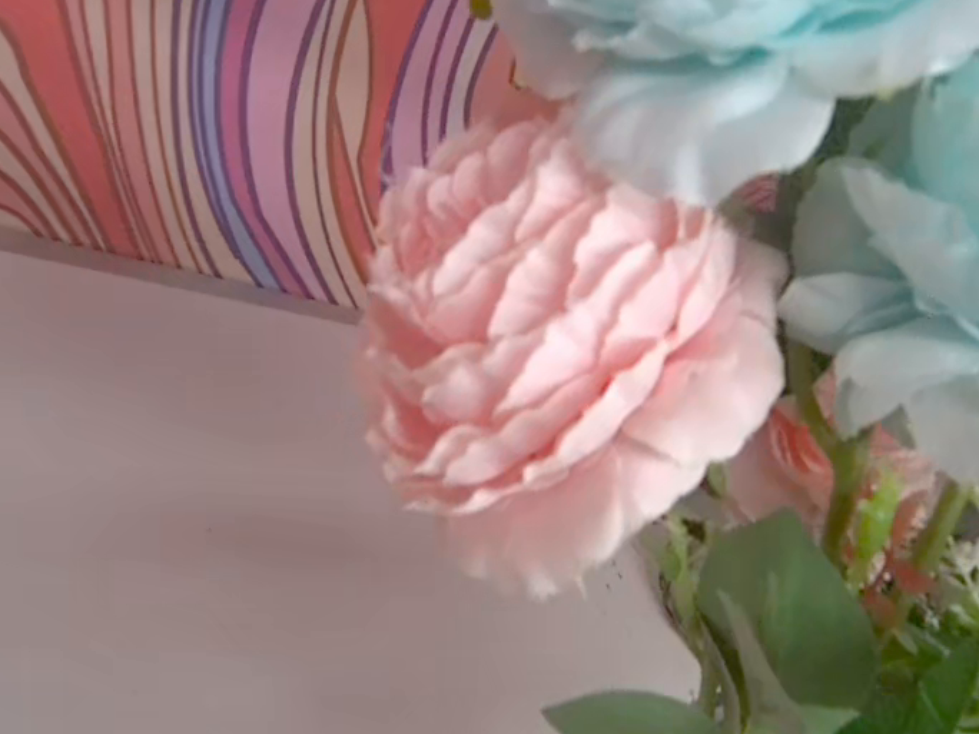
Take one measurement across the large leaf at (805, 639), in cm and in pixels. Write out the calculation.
True size ~ 3.7 cm
Edges: (727, 532), (856, 709)
Size in pixels = sqrt((856 - 727)**2 + (709 - 532)**2) = 219 px
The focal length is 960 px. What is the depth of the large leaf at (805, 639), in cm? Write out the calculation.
Depth = focal length * true size / size in pixels = 960 * 3.7 / 219 = 16.2 cm
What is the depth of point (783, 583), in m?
0.17
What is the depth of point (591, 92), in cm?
11.9
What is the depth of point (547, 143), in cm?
12.9
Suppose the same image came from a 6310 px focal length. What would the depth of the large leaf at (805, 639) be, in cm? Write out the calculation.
Depth = focal length * true size / size in pixels = 6310 * 3.7 / 219 = 106.6 cm
